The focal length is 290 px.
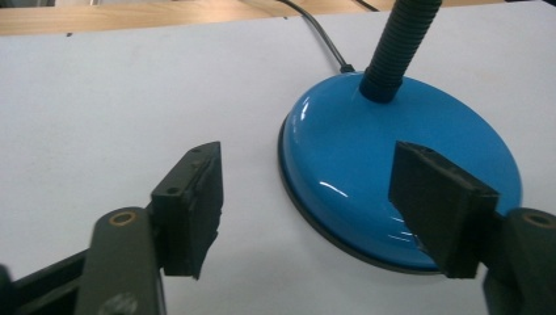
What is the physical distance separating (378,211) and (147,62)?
208mm

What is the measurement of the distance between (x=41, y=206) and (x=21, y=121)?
0.233ft

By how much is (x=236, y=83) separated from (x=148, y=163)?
94mm

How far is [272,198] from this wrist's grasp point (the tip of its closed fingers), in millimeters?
54

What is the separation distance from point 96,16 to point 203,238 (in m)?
0.326

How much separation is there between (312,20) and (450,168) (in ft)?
0.854

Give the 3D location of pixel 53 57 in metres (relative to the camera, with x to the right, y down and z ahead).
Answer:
(-0.176, -0.079, 0.221)

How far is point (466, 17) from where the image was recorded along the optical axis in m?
0.362

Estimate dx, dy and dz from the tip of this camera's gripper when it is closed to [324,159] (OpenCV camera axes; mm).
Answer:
(15, -1, 40)

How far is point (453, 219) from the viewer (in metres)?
0.071

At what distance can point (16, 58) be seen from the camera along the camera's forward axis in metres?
0.215

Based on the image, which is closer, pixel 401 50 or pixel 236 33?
pixel 401 50

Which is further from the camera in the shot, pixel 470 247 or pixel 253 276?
pixel 253 276

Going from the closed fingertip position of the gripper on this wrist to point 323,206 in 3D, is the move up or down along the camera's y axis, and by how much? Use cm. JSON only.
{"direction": "down", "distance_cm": 2.2}

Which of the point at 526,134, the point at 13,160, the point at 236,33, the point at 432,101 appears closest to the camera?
the point at 13,160

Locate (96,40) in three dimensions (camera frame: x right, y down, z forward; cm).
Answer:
(-15.6, -10.1, 24.2)

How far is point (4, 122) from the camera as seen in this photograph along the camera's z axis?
6.88 inches

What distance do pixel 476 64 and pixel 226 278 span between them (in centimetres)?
31.1

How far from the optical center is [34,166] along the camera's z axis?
15.7 cm

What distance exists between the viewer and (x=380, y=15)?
0.336 metres

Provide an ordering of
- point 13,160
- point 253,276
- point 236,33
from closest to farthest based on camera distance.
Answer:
point 253,276 < point 13,160 < point 236,33

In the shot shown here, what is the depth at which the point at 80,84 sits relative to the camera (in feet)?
0.668

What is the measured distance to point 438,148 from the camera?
16.4cm

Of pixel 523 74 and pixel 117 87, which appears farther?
pixel 523 74

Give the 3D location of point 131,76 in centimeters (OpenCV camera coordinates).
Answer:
(-11.1, -6.2, 21.5)

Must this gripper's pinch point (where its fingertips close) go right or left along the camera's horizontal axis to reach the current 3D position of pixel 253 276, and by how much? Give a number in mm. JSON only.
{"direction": "left", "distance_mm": 21}

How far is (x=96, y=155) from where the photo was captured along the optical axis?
6.54 inches
